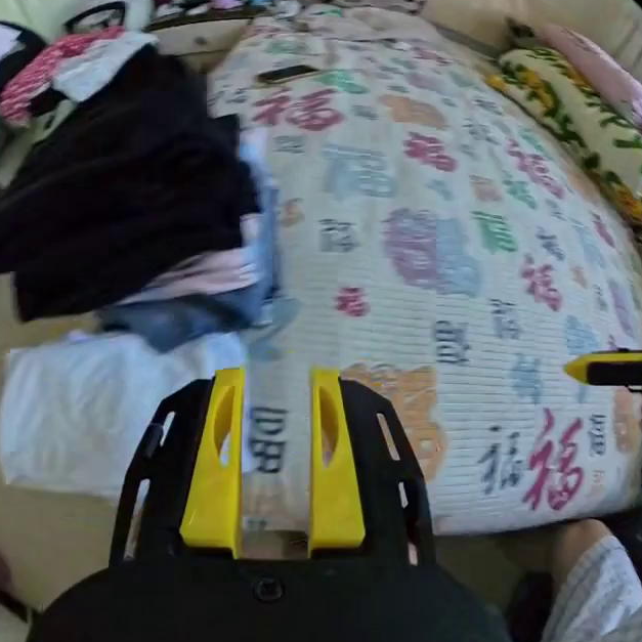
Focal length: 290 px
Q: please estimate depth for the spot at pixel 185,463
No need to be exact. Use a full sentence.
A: From the lens, the spot at pixel 185,463 is about 3 inches away.
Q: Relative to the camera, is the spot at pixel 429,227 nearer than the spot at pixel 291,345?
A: No.
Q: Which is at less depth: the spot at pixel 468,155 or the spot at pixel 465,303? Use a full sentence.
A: Comparing the spot at pixel 468,155 and the spot at pixel 465,303, the smaller distance from the camera belongs to the spot at pixel 465,303.
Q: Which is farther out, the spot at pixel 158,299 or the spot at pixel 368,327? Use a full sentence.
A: Of the spot at pixel 158,299 and the spot at pixel 368,327, the more remote from the camera is the spot at pixel 368,327.
